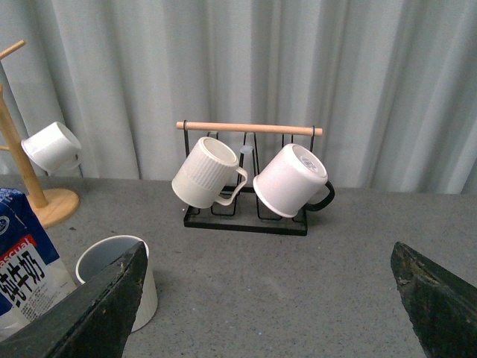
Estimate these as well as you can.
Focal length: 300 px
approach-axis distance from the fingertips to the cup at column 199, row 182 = 33.5 cm
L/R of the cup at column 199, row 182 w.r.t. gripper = Left
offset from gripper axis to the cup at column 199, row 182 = Left by 7.2 cm, down by 16.8 cm
